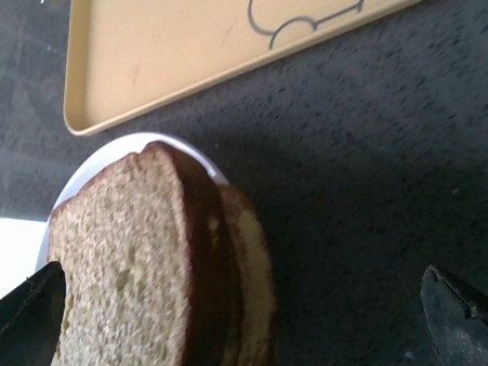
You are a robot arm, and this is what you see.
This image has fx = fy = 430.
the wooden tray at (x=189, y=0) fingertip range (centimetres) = 24.0
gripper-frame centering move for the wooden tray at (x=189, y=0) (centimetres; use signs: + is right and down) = (-2.1, -2.9)
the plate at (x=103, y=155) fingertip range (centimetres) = 19.8
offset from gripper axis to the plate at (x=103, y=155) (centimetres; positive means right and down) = (-7.6, 5.7)
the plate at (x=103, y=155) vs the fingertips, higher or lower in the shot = higher
